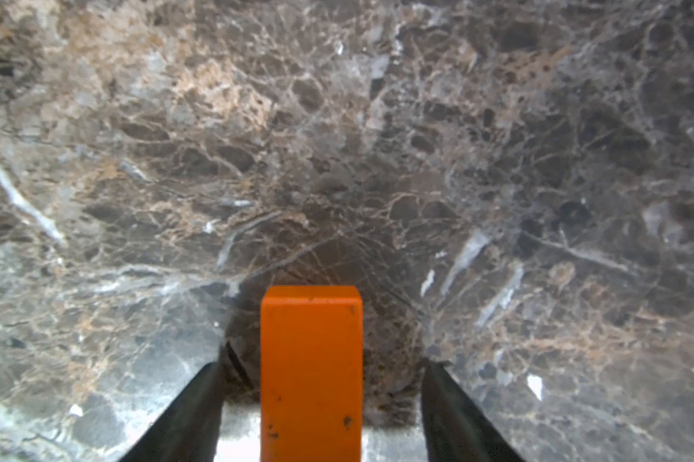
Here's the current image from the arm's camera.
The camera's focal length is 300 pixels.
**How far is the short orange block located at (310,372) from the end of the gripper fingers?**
about 14 mm

